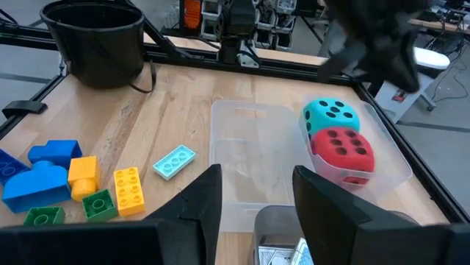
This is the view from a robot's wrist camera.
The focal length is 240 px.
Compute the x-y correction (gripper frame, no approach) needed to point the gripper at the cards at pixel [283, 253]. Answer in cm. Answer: right: 4.5 cm, down: 17.7 cm
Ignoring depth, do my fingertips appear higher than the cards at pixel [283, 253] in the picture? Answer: yes
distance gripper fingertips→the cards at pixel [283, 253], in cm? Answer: approximately 21.7 cm
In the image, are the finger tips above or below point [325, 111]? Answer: below
